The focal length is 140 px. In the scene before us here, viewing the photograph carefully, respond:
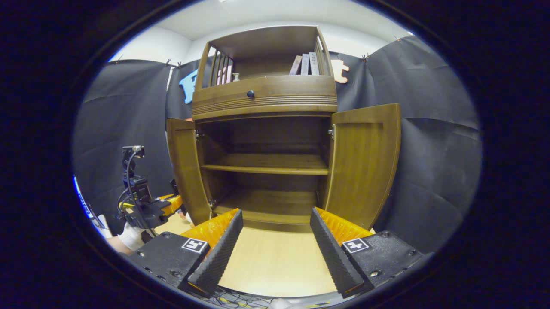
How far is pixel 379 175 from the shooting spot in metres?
0.179

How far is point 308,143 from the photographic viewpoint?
850 mm

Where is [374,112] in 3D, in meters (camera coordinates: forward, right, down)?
(0.180, 0.170, -0.090)

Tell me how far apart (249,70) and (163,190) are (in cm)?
124.6

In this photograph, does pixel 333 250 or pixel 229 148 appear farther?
pixel 229 148

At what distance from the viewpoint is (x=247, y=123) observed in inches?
34.31

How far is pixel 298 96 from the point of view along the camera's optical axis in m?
0.409

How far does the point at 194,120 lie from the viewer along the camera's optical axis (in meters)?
0.480

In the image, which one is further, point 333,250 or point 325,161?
point 325,161

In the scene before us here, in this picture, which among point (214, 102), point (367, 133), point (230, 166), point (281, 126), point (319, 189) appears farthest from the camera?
point (281, 126)

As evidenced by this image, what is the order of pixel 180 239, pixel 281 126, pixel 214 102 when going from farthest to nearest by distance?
pixel 281 126, pixel 214 102, pixel 180 239

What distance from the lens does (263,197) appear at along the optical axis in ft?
2.770

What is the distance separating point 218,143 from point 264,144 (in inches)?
11.77

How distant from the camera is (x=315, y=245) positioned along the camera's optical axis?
49.6 cm

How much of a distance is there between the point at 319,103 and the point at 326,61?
0.231 meters

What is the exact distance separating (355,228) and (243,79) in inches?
40.58

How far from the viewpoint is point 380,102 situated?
788mm

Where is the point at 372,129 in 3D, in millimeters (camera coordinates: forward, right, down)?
(197, 173, -58)

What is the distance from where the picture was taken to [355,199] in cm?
26.2

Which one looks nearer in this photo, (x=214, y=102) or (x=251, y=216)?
(x=214, y=102)

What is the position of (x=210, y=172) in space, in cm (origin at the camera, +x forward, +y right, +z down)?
(64.8, -33.5, 8.5)

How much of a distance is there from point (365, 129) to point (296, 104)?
262 mm

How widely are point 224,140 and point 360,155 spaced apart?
0.740 m
